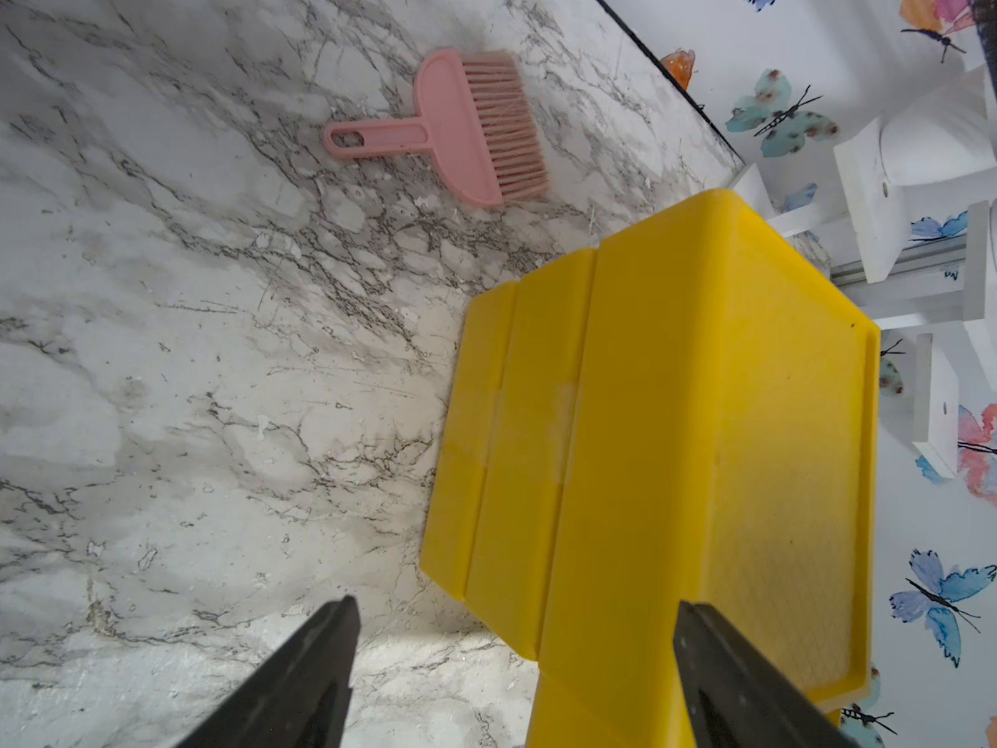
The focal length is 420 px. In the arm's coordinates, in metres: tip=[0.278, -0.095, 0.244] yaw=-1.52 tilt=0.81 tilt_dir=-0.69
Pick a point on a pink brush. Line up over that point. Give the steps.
Pink brush: at (473, 123)
Where the gripper would land: (316, 491)
Offset right in the picture ≈ 0.106 m
Offset up in the picture ≈ 0.277 m
Picture right, in the arm's axes = (cos(yaw), sin(yaw)) = (cos(-1.52), sin(-1.52)) = (0.051, -0.999)
Picture up, in the arm's axes = (-sin(yaw), cos(yaw)) = (0.999, 0.051)
Move = offset right × picture right + offset up × picture up = 0.106 × (0.051, -0.999) + 0.277 × (0.999, 0.051) = (0.282, -0.092) m
New position = tip + move = (0.278, -0.095) + (0.282, -0.092) = (0.560, -0.187) m
Distance to move = √(0.282² + (-0.092)²) = 0.297 m
Already lined up (within 0.02 m)? 0.297 ≥ 0.02, so no
